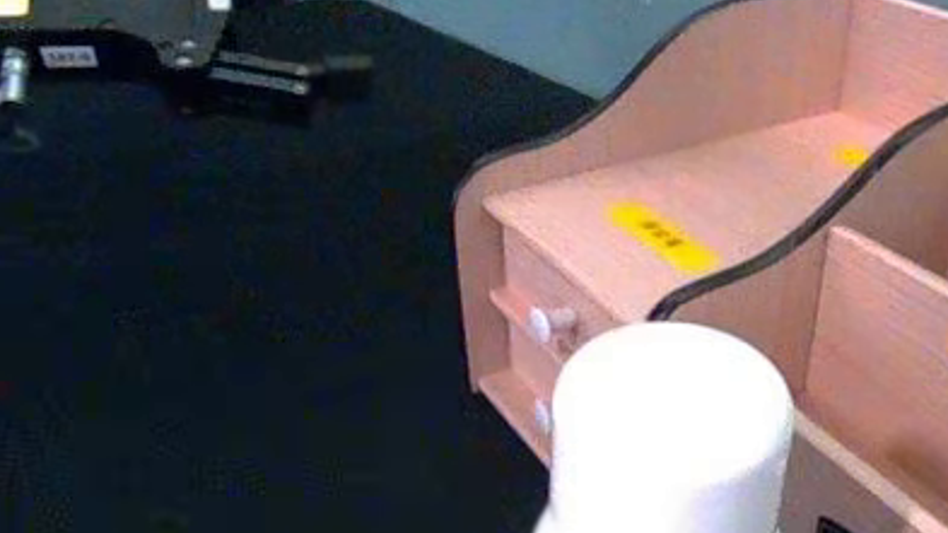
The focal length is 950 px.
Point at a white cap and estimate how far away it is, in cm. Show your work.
Position in the image: (674, 418)
Edges: (554, 454), (785, 461)
Apparent size = √((785 - 554)² + (461 - 454)²) = 231 px
Actual size ≈ 3.1 cm
Depth = focal length · actual size / apparent size = 950 · 3.1 / 231 = 12.7 cm
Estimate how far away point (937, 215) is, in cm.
30.3
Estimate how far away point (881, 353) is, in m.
0.270
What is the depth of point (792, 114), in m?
0.403
